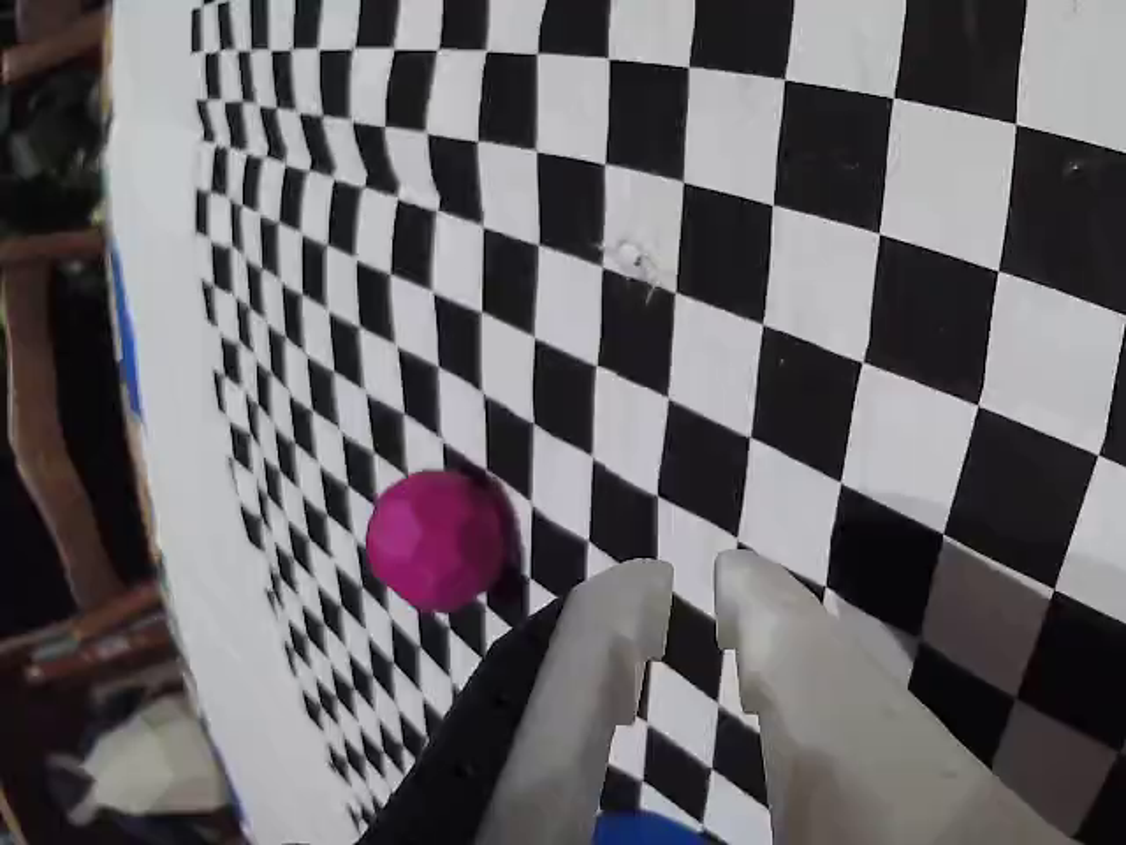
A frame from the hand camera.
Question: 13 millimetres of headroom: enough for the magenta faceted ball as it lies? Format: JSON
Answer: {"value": false}

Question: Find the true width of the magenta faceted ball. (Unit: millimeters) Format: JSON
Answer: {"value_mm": 33}

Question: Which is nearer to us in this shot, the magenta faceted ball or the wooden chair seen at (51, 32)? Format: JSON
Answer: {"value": "magenta faceted ball"}

